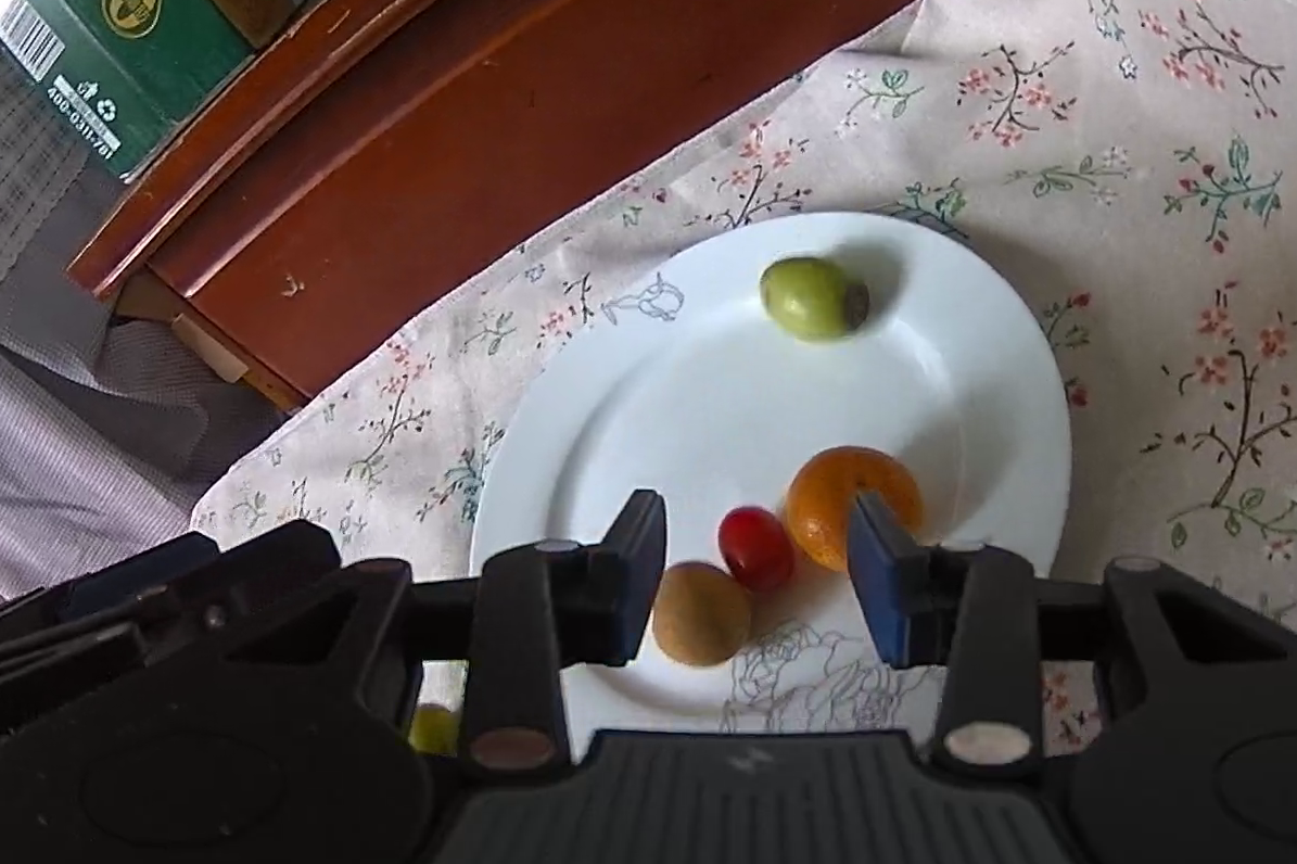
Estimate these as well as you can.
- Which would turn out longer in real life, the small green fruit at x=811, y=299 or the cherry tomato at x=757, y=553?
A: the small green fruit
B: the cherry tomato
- A
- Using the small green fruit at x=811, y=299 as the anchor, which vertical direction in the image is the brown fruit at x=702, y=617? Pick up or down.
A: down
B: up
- A
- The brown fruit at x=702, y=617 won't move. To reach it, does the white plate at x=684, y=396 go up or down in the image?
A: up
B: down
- B
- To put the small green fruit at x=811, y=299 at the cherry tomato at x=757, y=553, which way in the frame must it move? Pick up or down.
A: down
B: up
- A
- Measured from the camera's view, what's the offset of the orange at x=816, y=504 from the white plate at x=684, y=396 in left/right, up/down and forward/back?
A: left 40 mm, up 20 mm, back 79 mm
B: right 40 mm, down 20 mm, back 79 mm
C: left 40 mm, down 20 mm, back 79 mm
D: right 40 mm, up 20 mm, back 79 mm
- B
